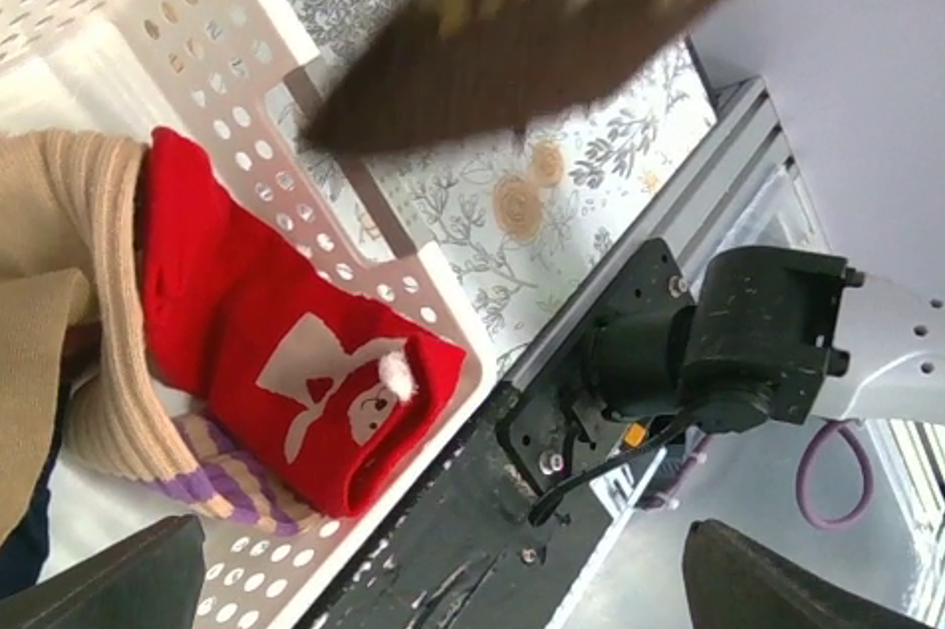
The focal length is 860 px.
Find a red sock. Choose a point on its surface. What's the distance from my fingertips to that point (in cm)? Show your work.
Where the fingertips would meet: pixel (444, 531), depth ≈ 14.9 cm
Red sock: pixel (320, 376), depth ≈ 34.2 cm
Ahead = object depth - fingertip depth = 34.2 - 14.9 = 19.3 cm
Right of the fingertips ≈ -5.2 cm
Down from the fingertips ≈ -3.8 cm
Distance = √(ahead² + right² + down²) = √(19.3² + (-5.2)² + (-3.8)²) = 20.3 cm
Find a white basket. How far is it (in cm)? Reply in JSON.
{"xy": [122, 36], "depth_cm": 34.1}
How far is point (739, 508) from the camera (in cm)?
63.7
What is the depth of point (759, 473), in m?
0.659
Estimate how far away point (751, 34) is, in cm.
66.4
